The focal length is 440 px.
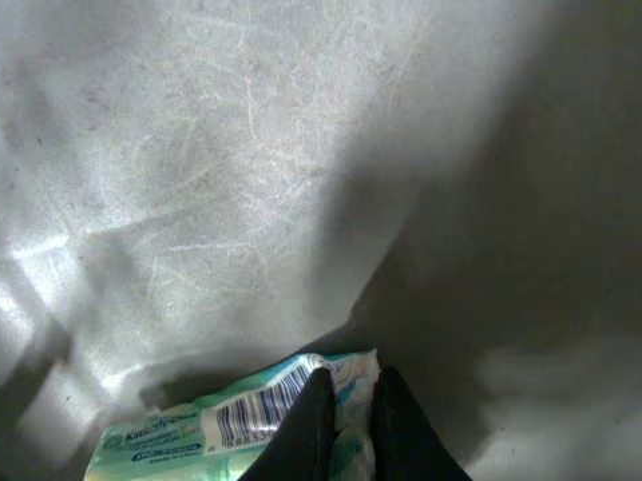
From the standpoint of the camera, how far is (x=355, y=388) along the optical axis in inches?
3.50

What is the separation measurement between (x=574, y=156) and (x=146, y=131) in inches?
3.24

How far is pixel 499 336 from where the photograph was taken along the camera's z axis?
95 millimetres

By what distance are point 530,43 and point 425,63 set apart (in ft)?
0.06

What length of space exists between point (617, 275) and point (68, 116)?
11.5cm

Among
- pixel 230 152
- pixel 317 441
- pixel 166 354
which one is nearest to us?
pixel 317 441

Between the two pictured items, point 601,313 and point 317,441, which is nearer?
point 317,441

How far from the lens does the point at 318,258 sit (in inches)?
3.67

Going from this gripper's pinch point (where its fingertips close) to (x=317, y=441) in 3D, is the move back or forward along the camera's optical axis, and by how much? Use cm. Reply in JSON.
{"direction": "back", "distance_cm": 2.9}

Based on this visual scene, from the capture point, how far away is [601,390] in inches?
3.80

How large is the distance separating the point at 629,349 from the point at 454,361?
3.9 centimetres

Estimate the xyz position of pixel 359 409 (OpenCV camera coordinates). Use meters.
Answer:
(0.008, 0.033, 0.085)

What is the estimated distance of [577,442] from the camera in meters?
0.10

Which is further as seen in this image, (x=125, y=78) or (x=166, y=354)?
(x=166, y=354)

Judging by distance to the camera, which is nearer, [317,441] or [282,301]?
[317,441]

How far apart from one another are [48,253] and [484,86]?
3.87 inches

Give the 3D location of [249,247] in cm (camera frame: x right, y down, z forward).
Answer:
(-1.5, 0.2, 9.4)

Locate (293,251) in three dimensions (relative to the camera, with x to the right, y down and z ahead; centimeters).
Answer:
(-0.6, 0.2, 9.3)

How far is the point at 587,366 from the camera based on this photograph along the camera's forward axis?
0.10 metres

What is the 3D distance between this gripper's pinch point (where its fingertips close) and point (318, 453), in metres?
0.03

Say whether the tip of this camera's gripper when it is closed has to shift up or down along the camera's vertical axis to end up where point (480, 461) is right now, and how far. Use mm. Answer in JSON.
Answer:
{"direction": "down", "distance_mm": 23}

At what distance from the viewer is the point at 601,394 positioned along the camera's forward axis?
97mm

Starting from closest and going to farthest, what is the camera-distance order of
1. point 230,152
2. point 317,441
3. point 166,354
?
1. point 317,441
2. point 230,152
3. point 166,354

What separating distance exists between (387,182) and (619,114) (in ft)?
0.14

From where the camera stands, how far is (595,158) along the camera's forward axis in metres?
0.08

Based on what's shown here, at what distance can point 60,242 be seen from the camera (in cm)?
9.9

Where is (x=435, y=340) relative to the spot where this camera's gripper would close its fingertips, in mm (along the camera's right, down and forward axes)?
(21, -11, 2)
